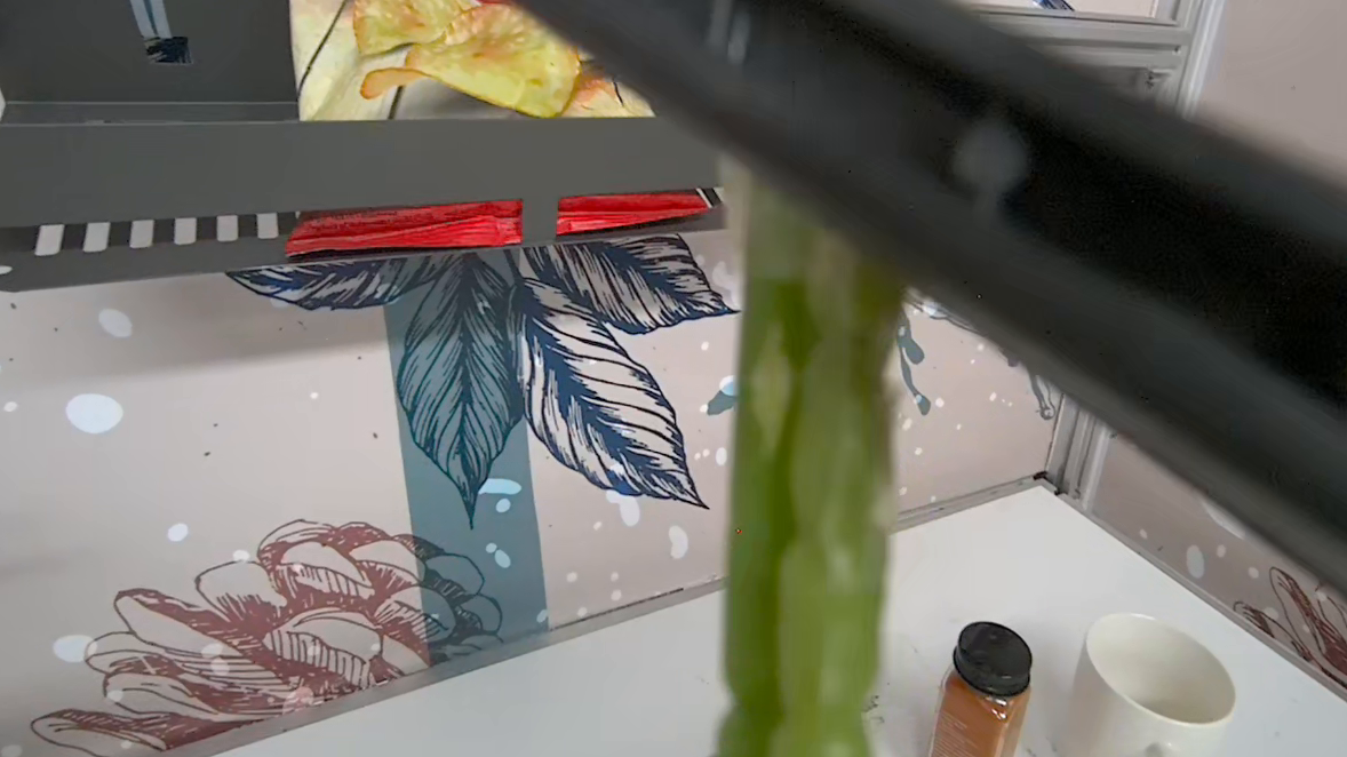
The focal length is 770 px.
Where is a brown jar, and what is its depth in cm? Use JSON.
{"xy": [991, 663], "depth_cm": 44.1}
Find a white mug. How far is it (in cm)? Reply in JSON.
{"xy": [1144, 734], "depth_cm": 42.4}
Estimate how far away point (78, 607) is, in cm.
45.5
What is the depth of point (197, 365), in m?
0.446
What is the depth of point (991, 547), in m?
0.713
